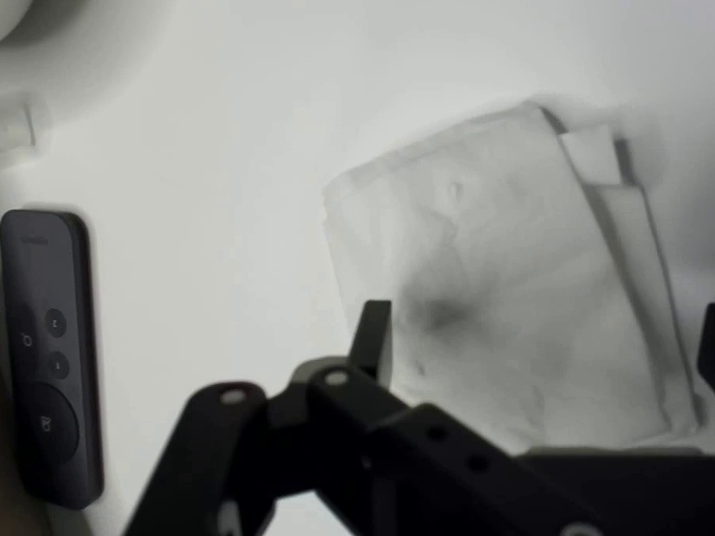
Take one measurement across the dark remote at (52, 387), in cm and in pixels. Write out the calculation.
Real span: about 14.3 cm
Endpoints: (41, 210), (61, 506)
Apparent span = sqrt((61 - 41)^2 + (506 - 210)^2) = 297 px
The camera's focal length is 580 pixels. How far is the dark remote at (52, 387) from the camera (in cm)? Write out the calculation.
Distance = focal length * real span / apparent span = 580 * 14.3 / 297 = 27.9 cm
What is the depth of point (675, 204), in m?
0.173
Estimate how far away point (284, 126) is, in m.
0.215
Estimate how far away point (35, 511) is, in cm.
28.6
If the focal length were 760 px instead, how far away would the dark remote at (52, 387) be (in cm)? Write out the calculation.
Distance = focal length * real span / apparent span = 760 * 14.3 / 297 = 36.6 cm
